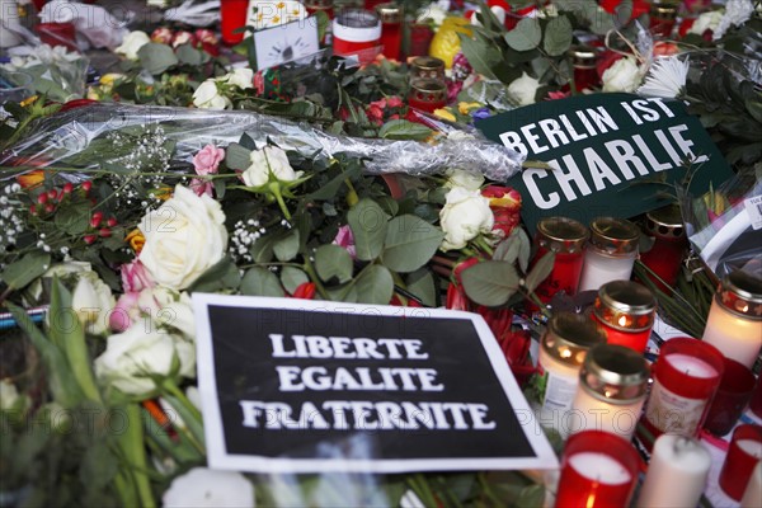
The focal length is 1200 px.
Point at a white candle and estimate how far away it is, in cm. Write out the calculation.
Pixel: (602, 415)
Endpoints: (568, 413), (639, 417)
Size in the image = √((639 - 568)² + (417 - 413)²) = 71 px
Actual size ≈ 6.1 cm
Distance = focal length · actual size / size in the image = 1200 · 6.1 / 71 = 103.1 cm
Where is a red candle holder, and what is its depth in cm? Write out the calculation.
Pixel: (682, 387)
Endpoints: (647, 445), (701, 340)
Size in the image = √((701 - 647)² + (445 - 340)²) = 118 px
Actual size ≈ 10.4 cm
Distance = focal length · actual size / size in the image = 1200 · 10.4 / 118 = 105.8 cm
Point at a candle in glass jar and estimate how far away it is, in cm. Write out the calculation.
Pixel: (564, 360)
Endpoints: (544, 419), (577, 314)
Size in the image = √((577 - 544)² + (419 - 314)²) = 110 px
Actual size ≈ 9.8 cm
Distance = focal length · actual size / size in the image = 1200 · 9.8 / 110 = 106.9 cm
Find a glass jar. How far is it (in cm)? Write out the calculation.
Pixel: (666, 245)
Endpoints: (664, 291), (666, 207)
Size in the image = √((666 - 664)² + (291 - 207)²) = 84 px
Actual size ≈ 9.4 cm
Distance = focal length · actual size / size in the image = 1200 · 9.4 / 84 = 134.3 cm
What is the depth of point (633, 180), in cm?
138.0
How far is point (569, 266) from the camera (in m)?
1.219
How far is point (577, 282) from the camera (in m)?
1.244
